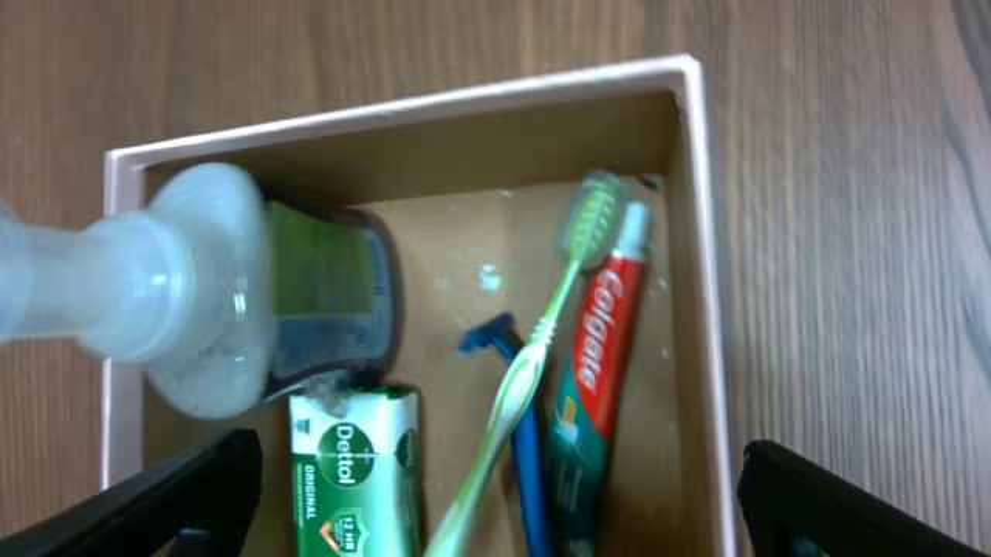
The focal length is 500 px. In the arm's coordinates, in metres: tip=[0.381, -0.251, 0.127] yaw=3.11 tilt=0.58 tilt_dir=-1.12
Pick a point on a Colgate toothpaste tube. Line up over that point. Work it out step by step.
Colgate toothpaste tube: pixel (579, 438)
Spot straight below the gripper: (575, 376)
Offset right in the image ≈ 0.002 m
Offset up in the image ≈ -0.025 m
Image right, in the arm's axes = (cos(yaw), sin(yaw)) = (cos(3.11), sin(3.11)) = (-1.000, 0.032)
Image up, in the arm's axes = (-sin(yaw), cos(yaw)) = (-0.032, -1.000)
Move = offset right · image right + offset up · image up = 0.002 · (-1.000, 0.032) + (-0.025) · (-0.032, -1.000) = (-0.001, 0.025) m
New position = tip + move = (0.381, -0.251) + (-0.001, 0.025) = (0.380, -0.226) m
Length of the move = √((-0.001)² + 0.025²) = 0.025 m
Lined up before the move (within 0.02 m)? 0.025 ≥ 0.02, so no
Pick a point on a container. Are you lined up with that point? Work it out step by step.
Container: pixel (462, 161)
Spot straight below the gripper: (575, 376)
Offset right in the image ≈ -0.038 m
Offset up in the image ≈ 0.083 m
Image right, in the arm's axes = (cos(yaw), sin(yaw)) = (cos(3.11), sin(3.11)) = (-1.000, 0.032)
Image up, in the arm's axes = (-sin(yaw), cos(yaw)) = (-0.032, -1.000)
Move = offset right · image right + offset up · image up = -0.038 · (-1.000, 0.032) + 0.083 · (-0.032, -1.000) = (0.035, -0.084) m
New position = tip + move = (0.381, -0.251) + (0.035, -0.084) = (0.416, -0.335) m
Length of the move = √(0.035² + (-0.084)²) = 0.091 m
Lined up (within 0.02 m)? 0.091 ≥ 0.02, so no
